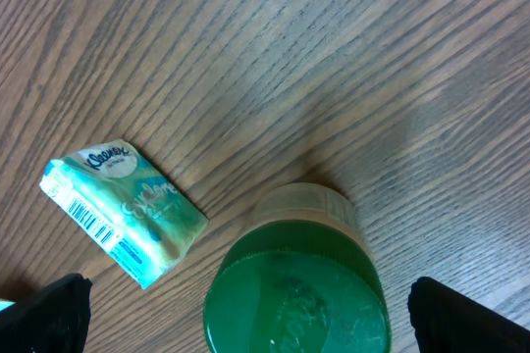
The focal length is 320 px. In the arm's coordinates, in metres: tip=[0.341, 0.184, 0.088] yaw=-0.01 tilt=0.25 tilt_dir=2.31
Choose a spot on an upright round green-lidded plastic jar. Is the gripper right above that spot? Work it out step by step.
Upright round green-lidded plastic jar: at (292, 295)
Where the gripper would land: (262, 274)
Error right in the image: about 0.010 m
Error up in the image: about -0.006 m
Image right, in the arm's axes = (cos(yaw), sin(yaw)) = (cos(-0.01), sin(-0.01)) = (1.000, -0.010)
Image up, in the arm's axes = (-sin(yaw), cos(yaw)) = (0.010, 1.000)
Move = error right * image right + error up * image up = 0.010 * (1.000, -0.010) + (-0.006) * (0.010, 1.000) = (0.010, -0.006) m
Target = tip + move = (0.341, 0.184) + (0.010, -0.006) = (0.351, 0.178) m
Length of the move = sqrt(0.010^2 + (-0.006)^2) = 0.012 m
Lined up (within 0.02 m)? 0.012 < 0.02, so yes
